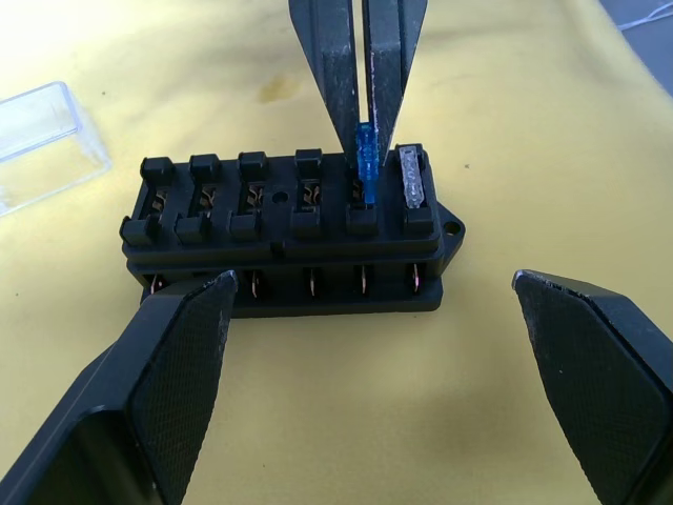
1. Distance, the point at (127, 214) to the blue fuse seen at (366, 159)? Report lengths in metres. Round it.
Just about 0.09 m.
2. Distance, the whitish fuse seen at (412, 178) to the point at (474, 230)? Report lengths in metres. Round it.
Just about 0.04 m.
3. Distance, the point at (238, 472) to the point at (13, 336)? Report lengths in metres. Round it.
Just about 0.08 m.
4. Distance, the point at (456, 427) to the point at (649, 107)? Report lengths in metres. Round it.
Just about 0.15 m.
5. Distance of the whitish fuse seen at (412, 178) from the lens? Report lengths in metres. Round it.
Somewhere near 0.10 m.
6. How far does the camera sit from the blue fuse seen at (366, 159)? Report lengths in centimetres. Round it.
Somewhere near 10 cm.
